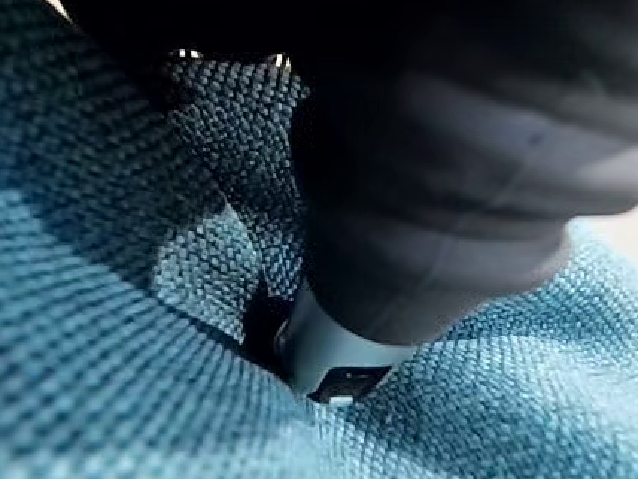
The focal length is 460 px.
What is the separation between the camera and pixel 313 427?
8.2 centimetres

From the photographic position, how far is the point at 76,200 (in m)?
0.079

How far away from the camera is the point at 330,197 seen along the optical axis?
6.6 centimetres

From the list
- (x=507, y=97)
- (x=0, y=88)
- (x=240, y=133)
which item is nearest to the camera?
(x=507, y=97)

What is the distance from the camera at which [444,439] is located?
8.6cm

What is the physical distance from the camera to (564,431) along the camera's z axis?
8.4 centimetres

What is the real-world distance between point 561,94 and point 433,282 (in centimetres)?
2.7

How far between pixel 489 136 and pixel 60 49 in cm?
7.7

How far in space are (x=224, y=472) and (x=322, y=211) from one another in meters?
0.040

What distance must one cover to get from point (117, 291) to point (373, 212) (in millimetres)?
43

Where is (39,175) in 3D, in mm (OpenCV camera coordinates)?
(-46, -11, 75)

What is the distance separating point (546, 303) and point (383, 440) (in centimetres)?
4.5

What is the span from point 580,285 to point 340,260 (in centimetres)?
5.9

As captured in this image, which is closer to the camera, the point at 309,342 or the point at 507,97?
the point at 507,97

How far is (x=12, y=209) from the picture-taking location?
67 millimetres

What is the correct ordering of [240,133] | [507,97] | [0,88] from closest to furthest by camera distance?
[507,97] → [0,88] → [240,133]

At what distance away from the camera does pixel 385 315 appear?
75 millimetres

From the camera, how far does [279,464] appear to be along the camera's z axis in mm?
73

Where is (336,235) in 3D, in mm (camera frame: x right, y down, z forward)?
(2, -1, 68)

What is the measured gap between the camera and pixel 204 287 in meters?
0.085

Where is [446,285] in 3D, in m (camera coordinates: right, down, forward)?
(0.018, 0.007, 0.067)

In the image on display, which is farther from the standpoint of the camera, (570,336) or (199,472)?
(570,336)
